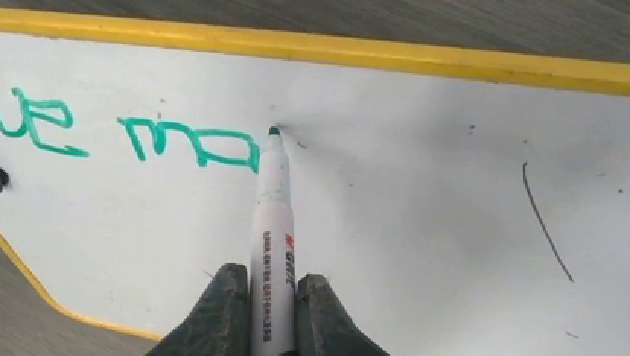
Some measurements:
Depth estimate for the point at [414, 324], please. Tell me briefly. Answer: Close to 0.256m.
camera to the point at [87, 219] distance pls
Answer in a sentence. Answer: I'd estimate 0.264m.
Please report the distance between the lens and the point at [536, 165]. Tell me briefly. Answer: Depth: 0.171m.
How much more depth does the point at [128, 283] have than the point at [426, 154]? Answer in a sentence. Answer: It's 0.122m farther away.
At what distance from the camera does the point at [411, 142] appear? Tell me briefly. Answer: Looks like 0.178m.
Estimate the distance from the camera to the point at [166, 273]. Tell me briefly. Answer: Maybe 0.281m.
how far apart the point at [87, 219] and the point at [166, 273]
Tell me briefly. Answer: approx 0.041m
